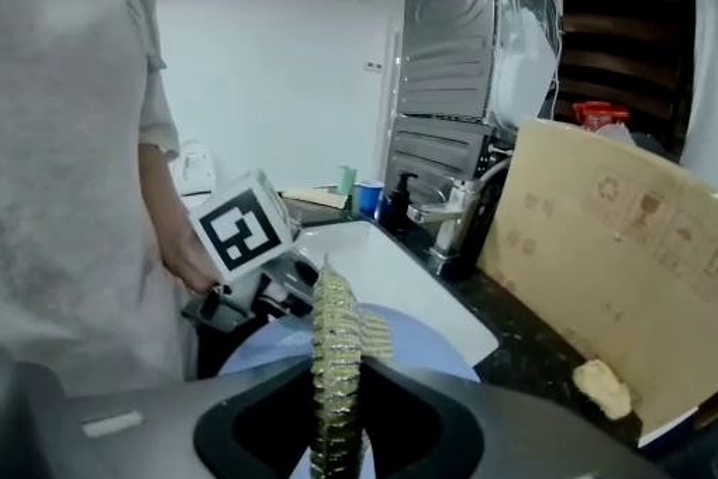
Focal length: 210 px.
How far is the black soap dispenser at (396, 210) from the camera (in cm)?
50.9
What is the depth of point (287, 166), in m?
2.173
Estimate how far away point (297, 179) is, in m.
2.298
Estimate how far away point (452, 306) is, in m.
0.348
